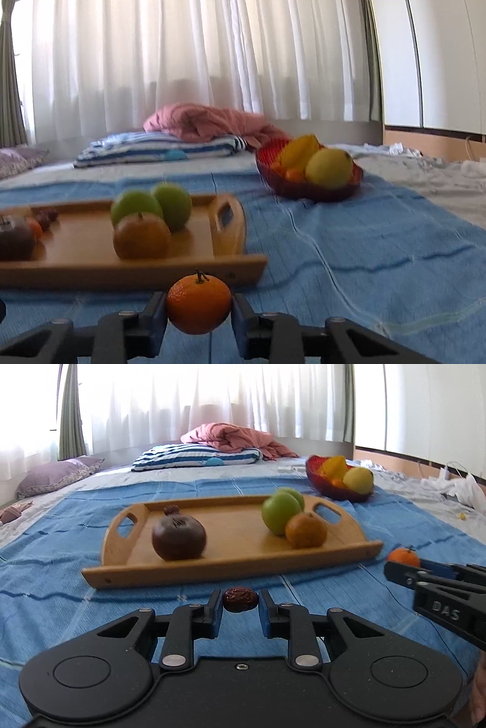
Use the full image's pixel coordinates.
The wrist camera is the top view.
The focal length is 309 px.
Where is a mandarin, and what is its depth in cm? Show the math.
Pixel: (198, 303)
Edge pixels: (177, 327), (218, 279)
Size in the image = √((218 - 177)² + (327 - 279)²) = 63 px
True size ≈ 2.7 cm
Distance = focal length · true size / size in the image = 309 · 2.7 / 63 = 13.2 cm
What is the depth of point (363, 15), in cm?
140.8
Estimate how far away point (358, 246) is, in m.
0.305
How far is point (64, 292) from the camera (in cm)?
24.8
